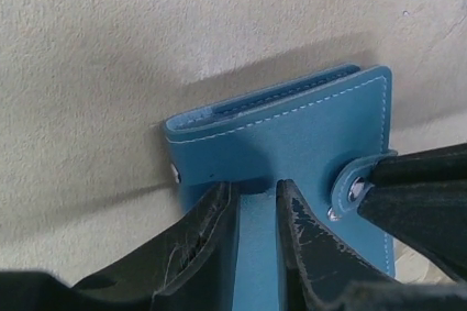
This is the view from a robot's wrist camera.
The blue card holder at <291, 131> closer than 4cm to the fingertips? Yes
